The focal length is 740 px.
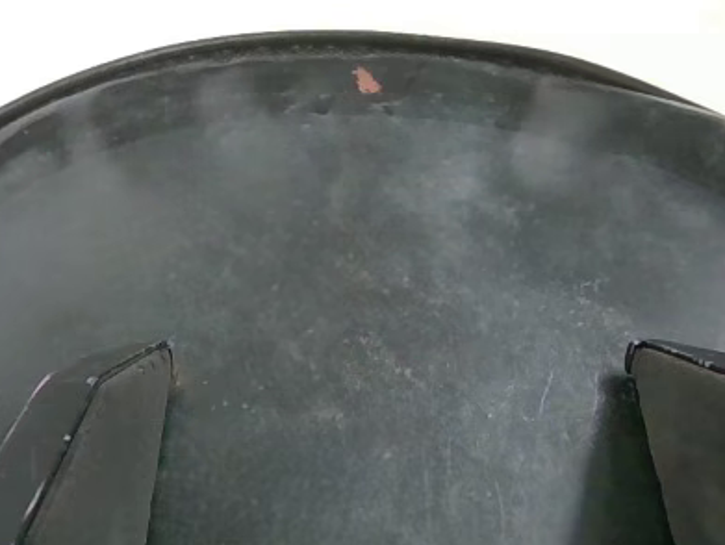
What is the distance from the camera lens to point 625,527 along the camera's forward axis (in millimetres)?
95

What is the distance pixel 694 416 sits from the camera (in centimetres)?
8.9

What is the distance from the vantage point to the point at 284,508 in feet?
0.316

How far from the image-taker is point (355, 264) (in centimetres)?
12.4

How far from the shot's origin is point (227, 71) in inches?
6.30

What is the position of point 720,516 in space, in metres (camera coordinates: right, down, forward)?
(0.039, 0.027, 0.079)

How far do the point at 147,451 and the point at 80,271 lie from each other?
48 millimetres

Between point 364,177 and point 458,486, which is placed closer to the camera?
point 458,486

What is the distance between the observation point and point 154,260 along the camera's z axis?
0.416 feet

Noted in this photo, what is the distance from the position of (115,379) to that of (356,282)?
0.165 ft

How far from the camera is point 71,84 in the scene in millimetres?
155

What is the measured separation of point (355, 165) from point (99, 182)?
49 millimetres

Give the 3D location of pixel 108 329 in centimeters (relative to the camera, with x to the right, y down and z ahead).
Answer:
(-4.1, 0.9, 11.8)

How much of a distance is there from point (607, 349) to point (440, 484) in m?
0.035

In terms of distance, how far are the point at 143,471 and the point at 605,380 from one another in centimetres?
6.7

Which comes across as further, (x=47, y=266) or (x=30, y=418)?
(x=47, y=266)

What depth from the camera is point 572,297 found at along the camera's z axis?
118 mm

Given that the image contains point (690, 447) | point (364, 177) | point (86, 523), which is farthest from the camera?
point (364, 177)

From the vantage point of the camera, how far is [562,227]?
0.128m

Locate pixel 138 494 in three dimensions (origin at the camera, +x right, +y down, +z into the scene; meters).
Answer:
(-0.027, 0.026, 0.085)

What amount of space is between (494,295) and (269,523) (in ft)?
0.166

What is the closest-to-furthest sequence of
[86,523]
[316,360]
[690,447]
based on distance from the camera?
[86,523] → [690,447] → [316,360]

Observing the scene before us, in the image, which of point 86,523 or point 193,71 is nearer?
point 86,523
